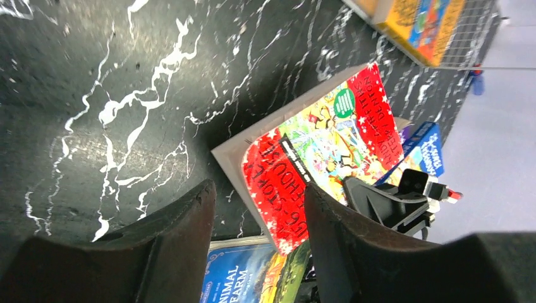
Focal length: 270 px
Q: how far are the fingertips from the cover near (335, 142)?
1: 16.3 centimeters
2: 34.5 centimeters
1
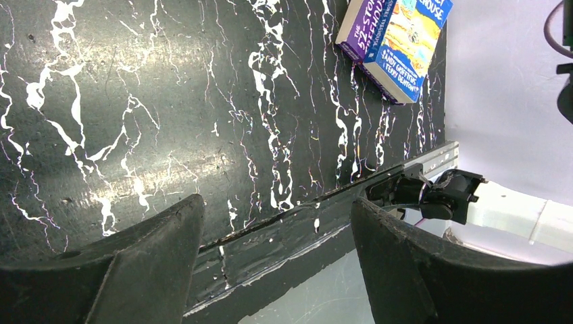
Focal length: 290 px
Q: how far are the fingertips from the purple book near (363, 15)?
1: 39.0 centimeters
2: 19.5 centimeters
1
